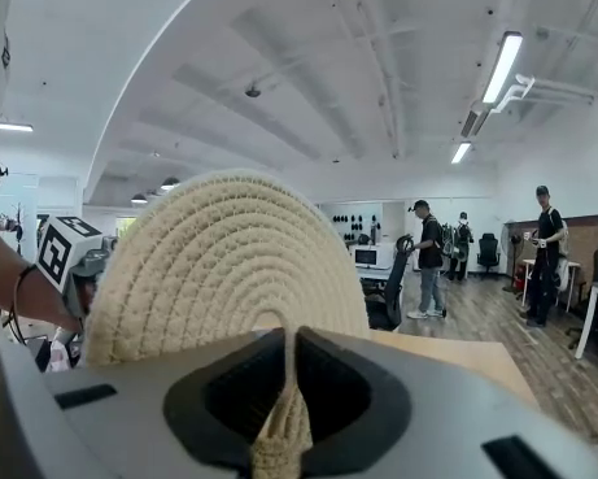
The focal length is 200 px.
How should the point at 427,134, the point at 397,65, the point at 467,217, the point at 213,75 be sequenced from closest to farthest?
the point at 397,65 < the point at 213,75 < the point at 427,134 < the point at 467,217

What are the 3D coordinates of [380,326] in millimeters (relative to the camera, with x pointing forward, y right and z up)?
(1544, 702, -746)

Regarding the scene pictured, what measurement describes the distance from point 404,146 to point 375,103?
184.2 centimetres

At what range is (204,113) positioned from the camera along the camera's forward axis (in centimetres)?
329.0

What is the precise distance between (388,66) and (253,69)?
192.3 cm

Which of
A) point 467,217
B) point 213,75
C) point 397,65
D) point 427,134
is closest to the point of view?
point 397,65

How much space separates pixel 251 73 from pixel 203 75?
0.765 m

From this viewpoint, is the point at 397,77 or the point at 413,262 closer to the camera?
the point at 397,77

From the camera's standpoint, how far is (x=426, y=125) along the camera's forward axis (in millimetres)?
3431

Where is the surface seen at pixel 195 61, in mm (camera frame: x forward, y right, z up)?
(1974, -1458, 2530)

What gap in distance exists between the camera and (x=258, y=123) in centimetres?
381.1

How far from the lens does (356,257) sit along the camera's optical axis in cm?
230.7

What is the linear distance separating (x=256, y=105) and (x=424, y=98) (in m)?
3.067

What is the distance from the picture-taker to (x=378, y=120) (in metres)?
3.612

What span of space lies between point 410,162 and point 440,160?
0.857 metres

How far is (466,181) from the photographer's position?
429.5 cm

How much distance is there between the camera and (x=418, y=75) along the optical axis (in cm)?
210.6

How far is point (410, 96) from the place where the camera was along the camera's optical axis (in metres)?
2.630

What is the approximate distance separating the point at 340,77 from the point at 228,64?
1692 millimetres

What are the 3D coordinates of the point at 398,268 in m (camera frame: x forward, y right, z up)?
(1.600, 0.868, -0.250)

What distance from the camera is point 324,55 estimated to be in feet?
6.687

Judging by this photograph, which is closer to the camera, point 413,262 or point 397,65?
point 397,65
